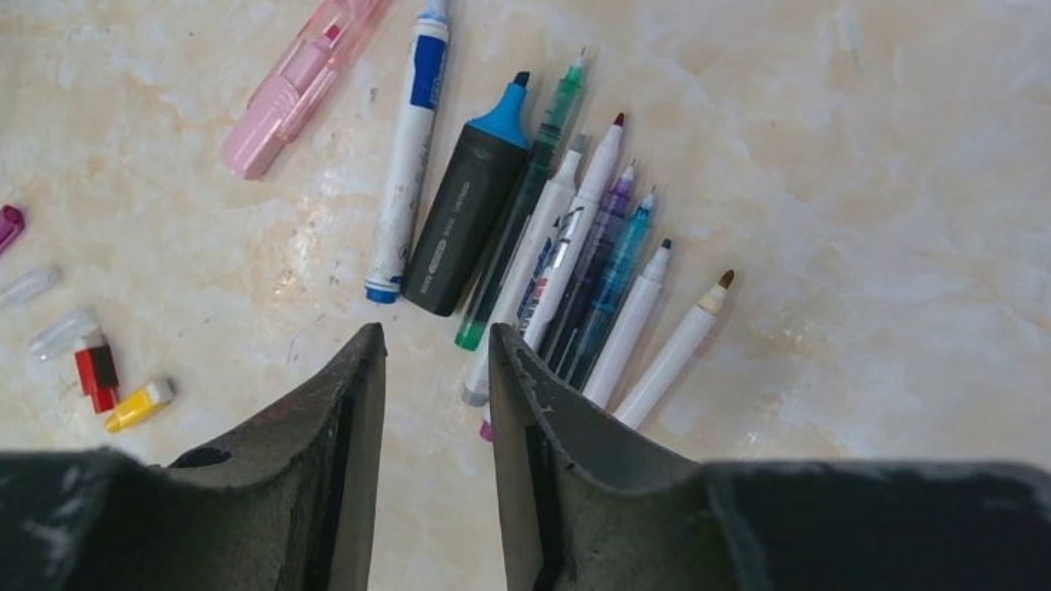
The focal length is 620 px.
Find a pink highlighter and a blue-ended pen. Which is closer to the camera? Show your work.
Pink highlighter: pixel (334, 34), depth ≈ 26.5 cm
Blue-ended pen: pixel (611, 287), depth ≈ 22.5 cm
Comparison: 22.5 < 26.5
Closer to the camera: blue-ended pen
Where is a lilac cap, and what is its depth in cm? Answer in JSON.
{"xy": [6, 226], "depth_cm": 34.0}
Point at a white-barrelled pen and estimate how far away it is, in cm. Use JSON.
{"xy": [691, 330], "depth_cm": 21.7}
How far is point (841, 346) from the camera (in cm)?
20.6
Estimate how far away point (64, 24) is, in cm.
33.6
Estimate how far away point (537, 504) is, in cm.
7.4
